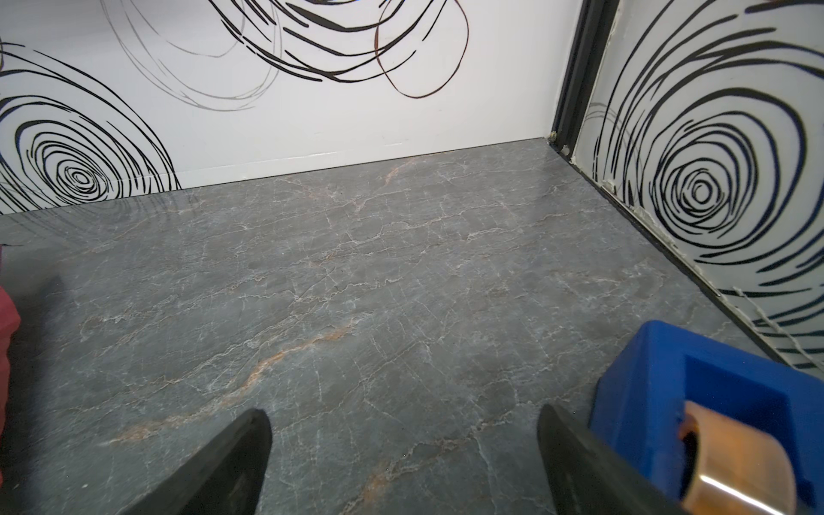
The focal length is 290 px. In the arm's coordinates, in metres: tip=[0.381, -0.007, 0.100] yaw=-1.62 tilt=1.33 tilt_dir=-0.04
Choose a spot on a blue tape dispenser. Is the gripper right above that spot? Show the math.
Blue tape dispenser: pixel (713, 391)
Spot straight below the gripper: (415, 496)
Error right in the image: about 0.129 m
Error up in the image: about 0.019 m
Image right, in the arm's axes = (cos(yaw), sin(yaw)) = (cos(-1.62), sin(-1.62)) = (-0.049, -0.999)
Image up, in the arm's axes = (-sin(yaw), cos(yaw)) = (0.999, -0.049)
Move = error right * image right + error up * image up = 0.129 * (-0.049, -0.999) + 0.019 * (0.999, -0.049) = (0.013, -0.130) m
Goal = tip + move = (0.381, -0.007) + (0.013, -0.130) = (0.394, -0.137) m
Distance to move = sqrt(0.013^2 + (-0.130)^2) = 0.131 m
Lined up (within 0.02 m)? 0.131 >= 0.02, so no
